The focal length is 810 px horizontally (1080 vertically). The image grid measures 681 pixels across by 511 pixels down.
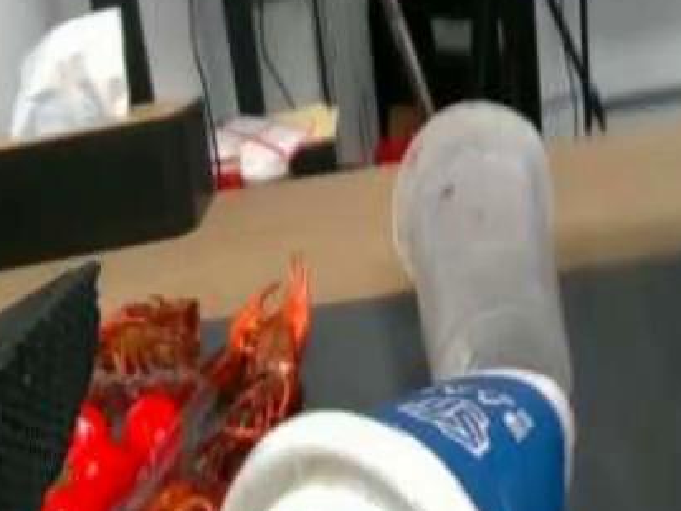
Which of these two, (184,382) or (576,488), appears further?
(184,382)

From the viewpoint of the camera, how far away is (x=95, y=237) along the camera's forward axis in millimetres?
690

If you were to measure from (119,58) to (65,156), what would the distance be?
0.260ft

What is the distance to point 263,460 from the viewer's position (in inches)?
8.25

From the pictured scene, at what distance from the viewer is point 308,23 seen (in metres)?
1.813

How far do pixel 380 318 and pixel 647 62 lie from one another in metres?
2.464

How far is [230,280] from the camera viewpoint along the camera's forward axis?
0.589m

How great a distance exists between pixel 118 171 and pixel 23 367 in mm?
596

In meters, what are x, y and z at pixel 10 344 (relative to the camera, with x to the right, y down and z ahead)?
(-0.039, 0.008, 0.096)

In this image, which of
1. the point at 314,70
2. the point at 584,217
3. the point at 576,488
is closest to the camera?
the point at 576,488

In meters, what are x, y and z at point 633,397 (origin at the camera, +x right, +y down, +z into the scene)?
(0.135, 0.049, 0.368)

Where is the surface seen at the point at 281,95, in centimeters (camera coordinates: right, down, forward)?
(-12.8, -26.1, 176.6)

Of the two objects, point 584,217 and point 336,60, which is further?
point 336,60

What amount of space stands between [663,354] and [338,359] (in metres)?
0.172

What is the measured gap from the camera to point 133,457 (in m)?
0.360

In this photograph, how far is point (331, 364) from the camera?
45.1 centimetres

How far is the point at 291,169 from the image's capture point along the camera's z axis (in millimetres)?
1257

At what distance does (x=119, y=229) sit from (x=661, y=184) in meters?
0.435

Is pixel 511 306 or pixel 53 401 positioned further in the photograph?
pixel 511 306

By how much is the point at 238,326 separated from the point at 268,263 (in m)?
0.152

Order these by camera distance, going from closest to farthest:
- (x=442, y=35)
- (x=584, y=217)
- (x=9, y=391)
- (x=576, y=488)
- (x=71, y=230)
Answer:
(x=9, y=391) < (x=576, y=488) < (x=584, y=217) < (x=71, y=230) < (x=442, y=35)

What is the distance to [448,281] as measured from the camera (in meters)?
0.364

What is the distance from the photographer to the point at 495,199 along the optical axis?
15.28 inches
